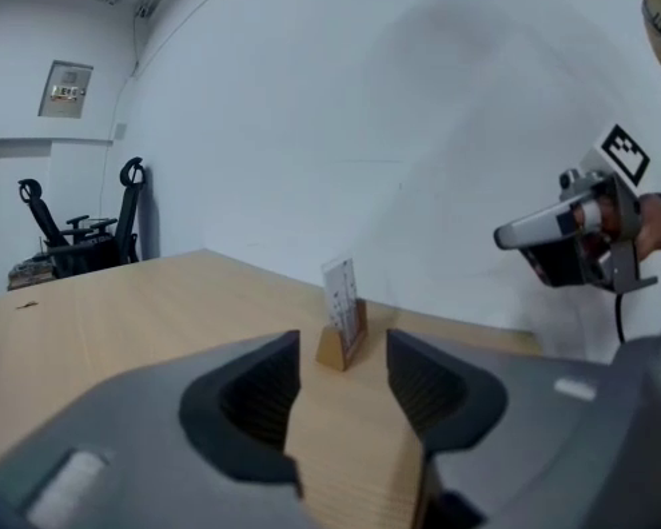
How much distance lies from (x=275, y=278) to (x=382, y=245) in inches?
11.23

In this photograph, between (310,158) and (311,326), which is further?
(310,158)

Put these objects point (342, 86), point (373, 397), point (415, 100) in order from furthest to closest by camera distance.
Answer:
point (342, 86), point (415, 100), point (373, 397)

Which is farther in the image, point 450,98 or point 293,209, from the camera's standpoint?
point 293,209

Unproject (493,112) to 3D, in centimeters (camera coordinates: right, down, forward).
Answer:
(30.3, -26.8, 24.1)

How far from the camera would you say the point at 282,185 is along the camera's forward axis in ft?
1.570

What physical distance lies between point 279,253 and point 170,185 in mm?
764

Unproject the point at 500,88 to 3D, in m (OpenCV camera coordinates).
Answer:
(0.323, -0.318, 0.217)

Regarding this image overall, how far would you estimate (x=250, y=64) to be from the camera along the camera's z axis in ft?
1.424

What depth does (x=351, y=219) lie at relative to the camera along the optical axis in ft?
1.375

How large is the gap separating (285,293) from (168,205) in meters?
0.848

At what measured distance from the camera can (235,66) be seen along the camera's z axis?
0.459 meters

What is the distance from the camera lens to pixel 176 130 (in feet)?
2.231

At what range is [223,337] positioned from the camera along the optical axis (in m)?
0.297

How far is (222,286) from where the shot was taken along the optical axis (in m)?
0.445

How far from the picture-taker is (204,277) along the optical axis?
18.77 inches

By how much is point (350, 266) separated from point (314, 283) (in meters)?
0.216

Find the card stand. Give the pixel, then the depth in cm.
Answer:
[341, 318], 27.2 cm
